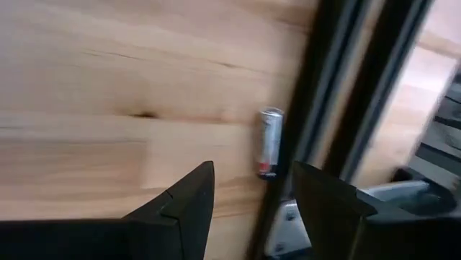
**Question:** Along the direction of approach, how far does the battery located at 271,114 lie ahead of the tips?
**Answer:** Approximately 6.1 centimeters.

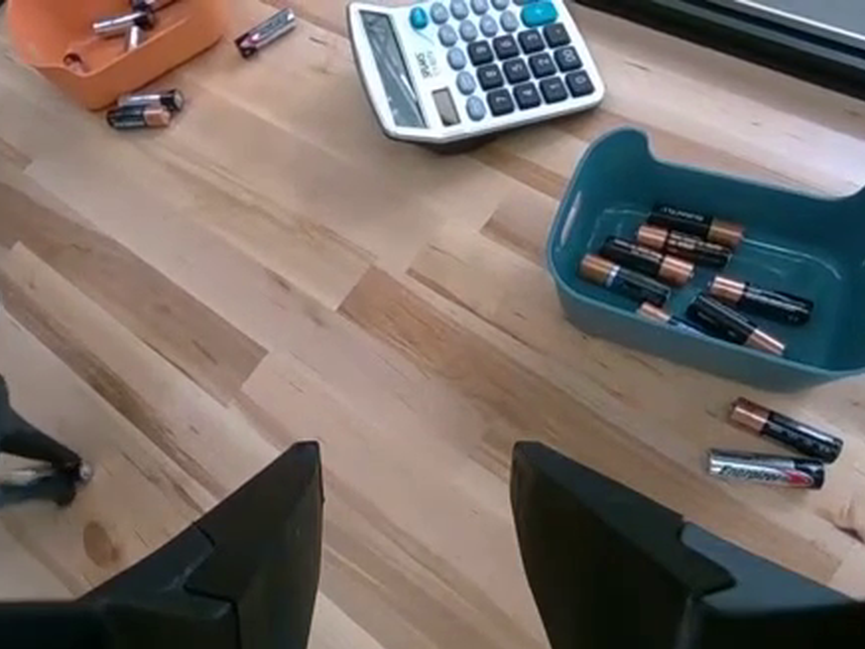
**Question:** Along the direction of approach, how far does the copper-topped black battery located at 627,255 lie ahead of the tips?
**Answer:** Approximately 26.1 centimeters.

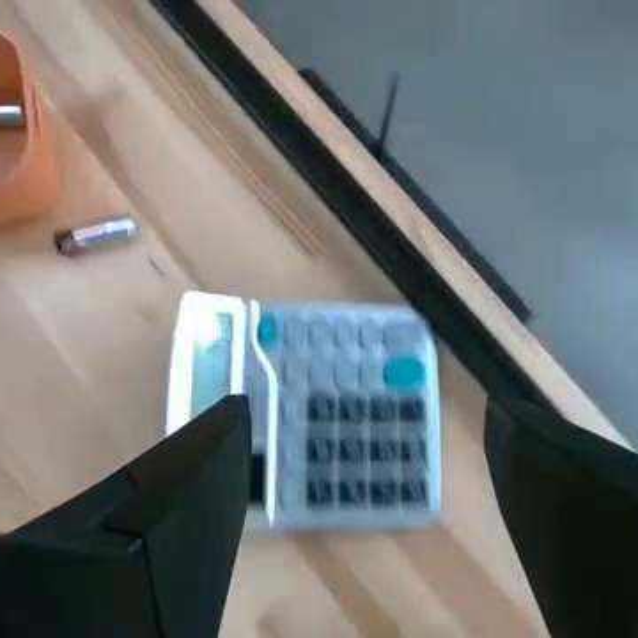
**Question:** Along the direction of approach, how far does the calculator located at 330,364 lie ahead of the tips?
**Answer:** Approximately 19.6 centimeters.

